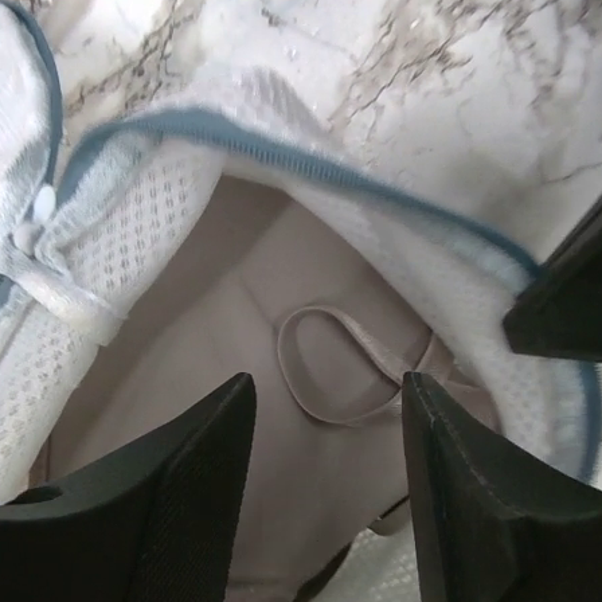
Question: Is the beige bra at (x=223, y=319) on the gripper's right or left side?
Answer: left

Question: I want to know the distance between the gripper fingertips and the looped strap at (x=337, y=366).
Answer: About 0.077 meters from the looped strap at (x=337, y=366).

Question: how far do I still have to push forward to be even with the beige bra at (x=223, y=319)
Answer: 0.060 meters along the approach axis.

